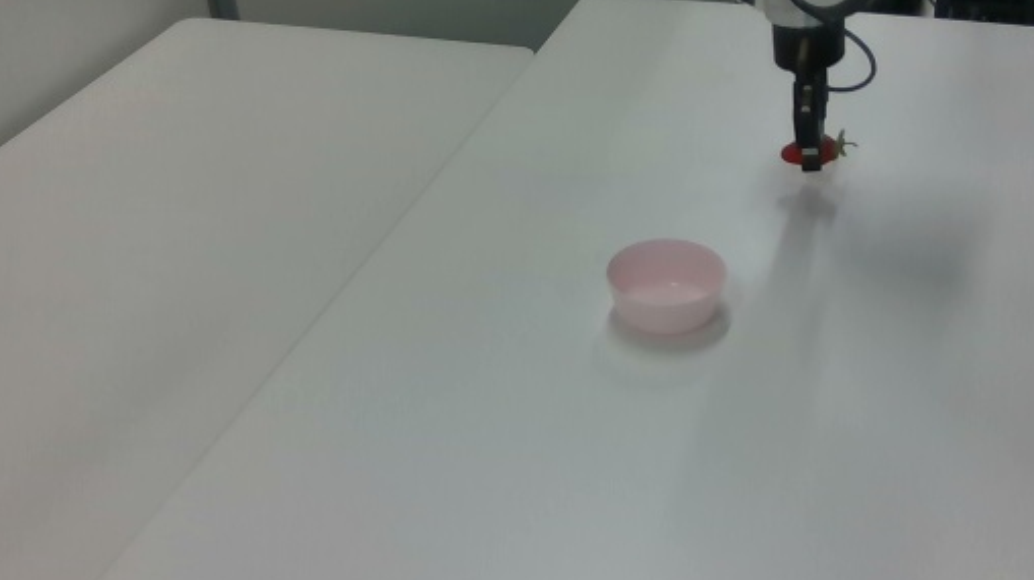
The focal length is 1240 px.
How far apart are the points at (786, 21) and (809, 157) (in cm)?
16.6
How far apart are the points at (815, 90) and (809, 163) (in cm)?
9.4
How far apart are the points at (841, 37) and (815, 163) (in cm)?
14.3
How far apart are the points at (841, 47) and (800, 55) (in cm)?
4.7
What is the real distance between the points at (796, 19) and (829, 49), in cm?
5.5
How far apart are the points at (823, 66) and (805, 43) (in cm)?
3.3
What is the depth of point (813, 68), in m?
1.299
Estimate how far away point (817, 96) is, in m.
1.316
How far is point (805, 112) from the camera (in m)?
1.301
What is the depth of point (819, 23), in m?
1.263
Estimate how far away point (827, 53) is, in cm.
129.2
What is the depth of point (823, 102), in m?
1.335
